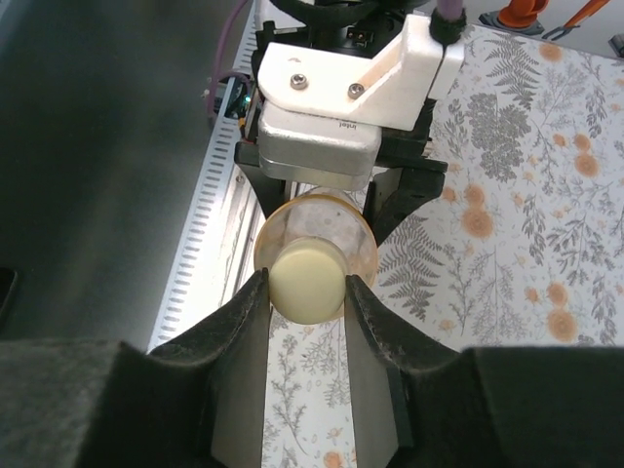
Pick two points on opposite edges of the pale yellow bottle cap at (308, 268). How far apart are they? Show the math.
Physical size ≈ 3.3 cm
Opposite edges: (308, 237), (308, 324)
Size in the image = 324 - 237 = 87 px
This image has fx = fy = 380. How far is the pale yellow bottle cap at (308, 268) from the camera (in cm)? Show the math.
Depth = focal length · physical size / size in the image = 380 · 3.3 / 87 = 14.4 cm
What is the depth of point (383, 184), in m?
0.226
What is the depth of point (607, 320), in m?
0.517
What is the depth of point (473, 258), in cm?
52.1
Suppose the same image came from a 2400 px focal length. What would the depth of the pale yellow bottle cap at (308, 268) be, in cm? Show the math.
Depth = focal length · physical size / size in the image = 2400 · 3.3 / 87 = 91.0 cm
